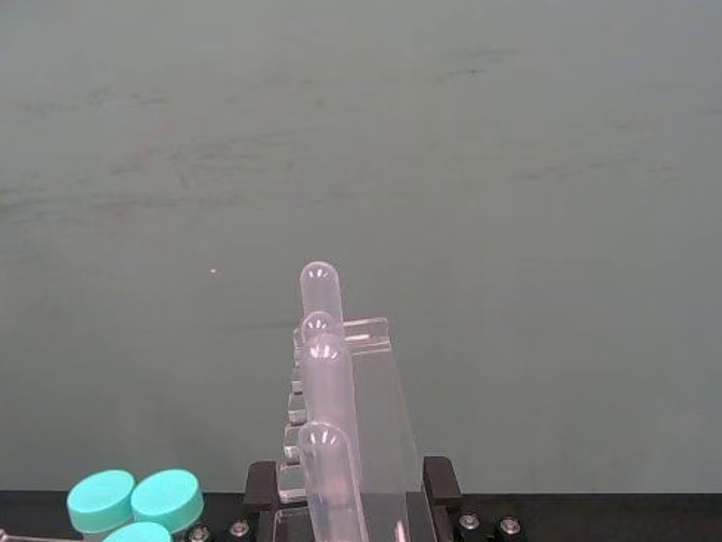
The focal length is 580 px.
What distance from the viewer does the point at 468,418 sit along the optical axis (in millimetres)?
844

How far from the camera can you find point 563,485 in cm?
88.0

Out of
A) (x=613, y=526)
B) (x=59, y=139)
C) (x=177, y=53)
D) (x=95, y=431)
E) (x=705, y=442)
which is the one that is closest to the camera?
(x=613, y=526)

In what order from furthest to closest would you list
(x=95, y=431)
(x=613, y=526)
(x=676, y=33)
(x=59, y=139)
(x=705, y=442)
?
(x=95, y=431), (x=705, y=442), (x=59, y=139), (x=676, y=33), (x=613, y=526)

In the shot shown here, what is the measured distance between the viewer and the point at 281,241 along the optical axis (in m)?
0.757

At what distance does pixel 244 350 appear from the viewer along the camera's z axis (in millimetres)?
824

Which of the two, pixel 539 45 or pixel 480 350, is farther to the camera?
pixel 480 350

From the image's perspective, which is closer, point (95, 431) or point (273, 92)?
point (273, 92)

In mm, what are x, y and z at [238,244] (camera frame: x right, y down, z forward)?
(-163, -35, 764)

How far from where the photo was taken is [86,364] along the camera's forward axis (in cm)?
85.3

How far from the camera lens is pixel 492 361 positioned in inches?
31.61

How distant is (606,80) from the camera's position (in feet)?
2.138

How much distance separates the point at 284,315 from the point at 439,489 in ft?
2.186

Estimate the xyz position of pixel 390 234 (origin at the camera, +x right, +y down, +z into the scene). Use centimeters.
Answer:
(3.6, -4.6, 74.3)

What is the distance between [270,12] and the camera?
25.75 inches

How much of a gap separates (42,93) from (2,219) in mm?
192

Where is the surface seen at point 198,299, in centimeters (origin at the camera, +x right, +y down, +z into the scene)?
(-22.7, 3.9, 79.8)

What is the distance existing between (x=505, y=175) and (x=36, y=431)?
2.708ft

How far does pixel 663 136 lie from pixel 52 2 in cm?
72.2

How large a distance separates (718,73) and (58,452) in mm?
1058

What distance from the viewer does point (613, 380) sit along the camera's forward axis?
0.800m

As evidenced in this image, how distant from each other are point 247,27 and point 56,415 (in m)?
0.666
